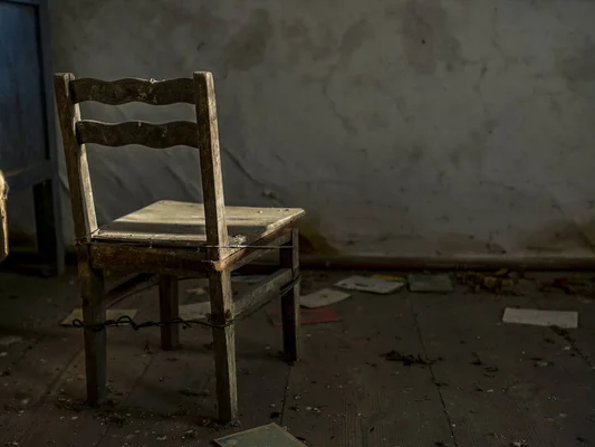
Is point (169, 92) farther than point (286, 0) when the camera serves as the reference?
No

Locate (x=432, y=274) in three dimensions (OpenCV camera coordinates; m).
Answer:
(0.62, 0.23, 3.81)

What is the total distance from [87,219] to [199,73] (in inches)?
22.5

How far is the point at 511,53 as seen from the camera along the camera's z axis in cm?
362

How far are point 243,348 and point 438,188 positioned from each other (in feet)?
4.37

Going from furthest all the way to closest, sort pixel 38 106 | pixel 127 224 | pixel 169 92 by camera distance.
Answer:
pixel 38 106
pixel 127 224
pixel 169 92

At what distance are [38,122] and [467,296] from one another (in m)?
1.98

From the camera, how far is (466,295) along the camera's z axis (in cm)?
354

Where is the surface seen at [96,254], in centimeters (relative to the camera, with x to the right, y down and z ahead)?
(-57, 9, 236)

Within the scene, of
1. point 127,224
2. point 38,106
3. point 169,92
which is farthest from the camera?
point 38,106

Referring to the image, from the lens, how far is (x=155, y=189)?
3.93 metres

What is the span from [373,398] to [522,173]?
1.63 m

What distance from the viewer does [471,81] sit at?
12.0 feet

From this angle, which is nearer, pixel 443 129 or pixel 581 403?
pixel 581 403

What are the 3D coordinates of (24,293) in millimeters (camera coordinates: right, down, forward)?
(-1167, 298, 3577)

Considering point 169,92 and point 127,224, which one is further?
point 127,224

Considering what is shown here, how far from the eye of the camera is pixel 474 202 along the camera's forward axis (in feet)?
12.5

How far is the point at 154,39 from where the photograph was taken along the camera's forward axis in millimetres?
3774

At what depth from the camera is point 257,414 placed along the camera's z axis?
7.97 feet

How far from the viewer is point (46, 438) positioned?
2.30m

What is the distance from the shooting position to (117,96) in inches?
85.9

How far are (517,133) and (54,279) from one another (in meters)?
2.18

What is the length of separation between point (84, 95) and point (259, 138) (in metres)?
1.65
